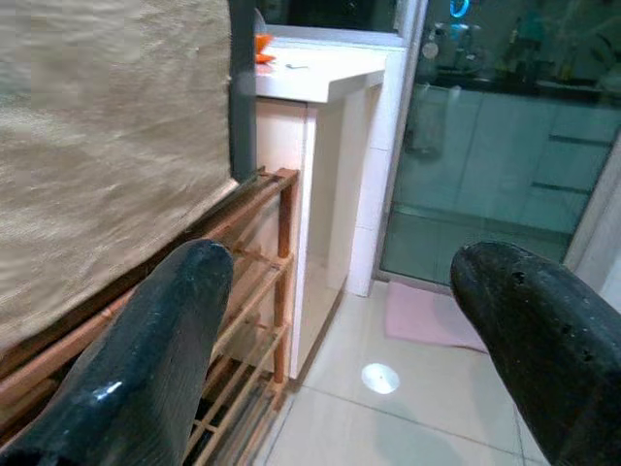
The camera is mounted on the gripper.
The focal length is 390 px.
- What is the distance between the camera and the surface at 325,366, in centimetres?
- around 108.5 cm
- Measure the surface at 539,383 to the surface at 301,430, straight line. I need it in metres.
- around 0.961 m
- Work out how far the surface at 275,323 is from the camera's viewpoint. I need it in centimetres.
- around 85.7 cm
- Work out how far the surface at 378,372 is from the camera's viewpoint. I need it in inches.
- around 42.4 in
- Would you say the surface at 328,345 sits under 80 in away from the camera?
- yes
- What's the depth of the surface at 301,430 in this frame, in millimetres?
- around 922 mm
